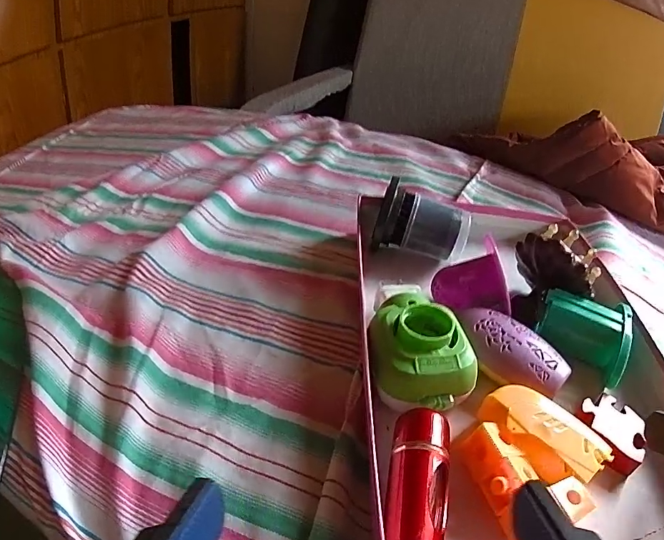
1. What's the distance from my viewpoint to the spot at pixel <540, 282>?
A: 125.5 cm
B: 45.8 cm
C: 75.8 cm
D: 27.7 cm
D
2. Depth to the spot at pixel <459, 519>, please.
A: 5.2 cm
B: 9.4 cm
C: 16.8 cm
D: 2.9 cm
C
3. How far is the spot at pixel <135, 71> from where the picture was taken?
A: 99.9 cm
B: 36.1 cm
C: 60.0 cm
A
4. Next, the distance between the spot at pixel <135, 71> and the spot at pixel <540, 282>.
A: 479.8 cm
B: 181.8 cm
C: 112.0 cm
D: 295.4 cm
C
5. Roughly how far is the spot at pixel <314, 232> from the spot at pixel <459, 519> in the actual scene?
A: 13.3 cm
B: 25.7 cm
B
6. What distance is the spot at pixel <76, 119> from the camera at?
A: 123.1 cm
B: 87.4 cm
C: 173.3 cm
D: 244.0 cm
B
